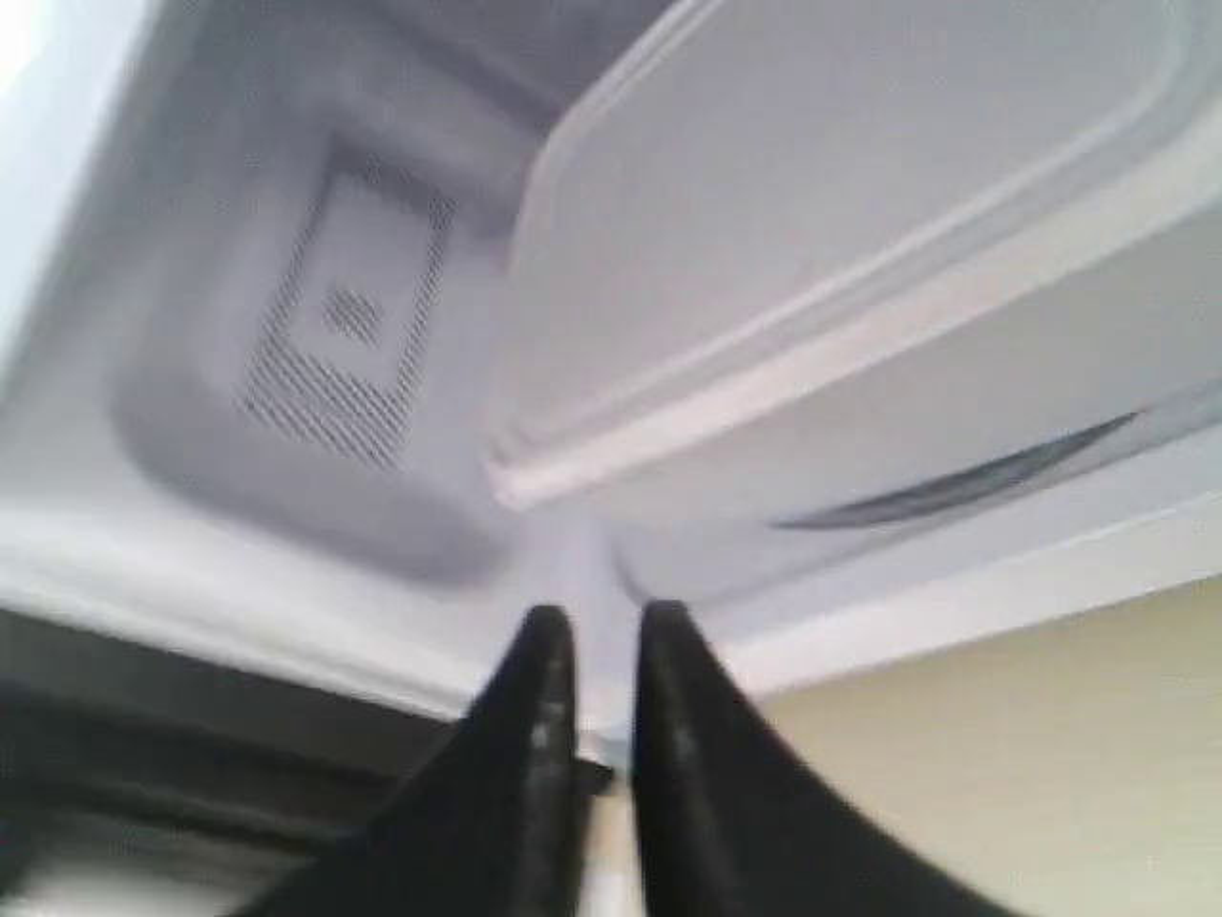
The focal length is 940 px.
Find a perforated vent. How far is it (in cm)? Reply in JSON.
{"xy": [333, 381], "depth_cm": 32.1}
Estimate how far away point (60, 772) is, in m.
0.218
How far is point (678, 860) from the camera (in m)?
0.081
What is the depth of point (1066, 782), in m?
0.215
